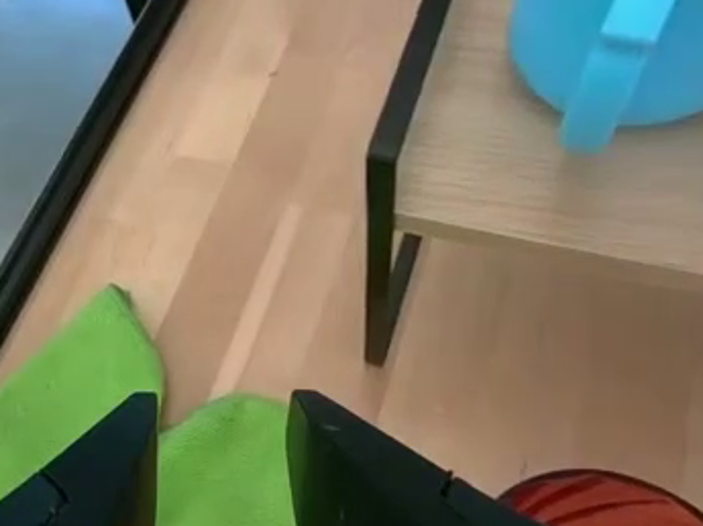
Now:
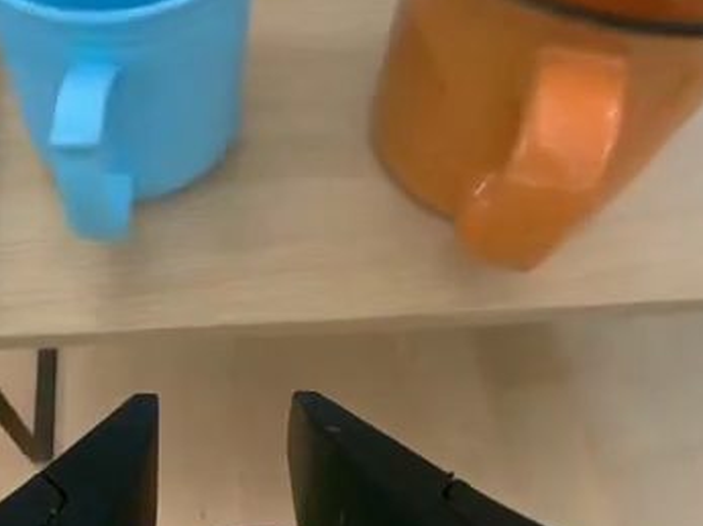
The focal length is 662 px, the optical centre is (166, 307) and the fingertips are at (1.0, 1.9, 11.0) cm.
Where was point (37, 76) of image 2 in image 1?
out of view
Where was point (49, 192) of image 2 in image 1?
[509, 100]
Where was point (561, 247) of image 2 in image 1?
out of view
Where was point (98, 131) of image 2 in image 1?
[657, 30]
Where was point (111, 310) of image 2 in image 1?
[543, 224]
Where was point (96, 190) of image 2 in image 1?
[615, 93]
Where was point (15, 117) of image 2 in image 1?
[492, 22]
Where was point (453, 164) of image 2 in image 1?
out of view
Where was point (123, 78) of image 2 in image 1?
out of view
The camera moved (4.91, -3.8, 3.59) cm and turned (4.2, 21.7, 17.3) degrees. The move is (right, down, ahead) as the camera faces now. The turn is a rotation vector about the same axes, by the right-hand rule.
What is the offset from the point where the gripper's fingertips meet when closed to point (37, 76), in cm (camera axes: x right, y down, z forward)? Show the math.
Match in image 1: out of view, so can't triangulate
Depth ≈ 20.5 cm
Right of the camera = (x - centre x) × depth / focal length = (37 - 166) × 20.5 / 662 = -4.0 cm
Down from the camera = (y - centre y) × depth / focal length = (76 - 307) × 20.5 / 662 = -7.2 cm
From the fingertips = (right, down, depth) - fingertips = (-4.0, -7.2, 20.5) - (1.0, 1.9, 11.0) = (-5.0, -9.1, 9.5) cm
Between the fingers? no
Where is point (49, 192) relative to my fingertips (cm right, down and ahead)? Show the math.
Match in image 1: (509, 100)
Lens distortion: small
Without the rotation = (509, 100) rotated by (-4.2, -21.7, -17.3) degrees = (172, 122)
Disparity in x = 172 - 49 = 123 px
Pixels from centre = 172 - 166 = 6 px
Depth = (focal length × move right - pixels from centre × move ahead) / disparity = (662 × 4.91 - 6 × 3.59) / 123 = (3250.42 - 21.54) / 123 = 3228.88 / 123 = 26.3 cm
Right of the camera = (x - centre x) × depth / focal length = (49 - 166) × 26.3 / 662 = -4.6 cm
Down from the camera = (y - centre y) × depth / focal length = (192 - 307) × 26.3 / 662 = -4.6 cm
From the fingertips = (right, down, depth) - fingertips = (-4.6, -4.6, 26.3) - (1.0, 1.9, 11.0) = (-5.6, -6.5, 15.3) cm
Between the fingers? no
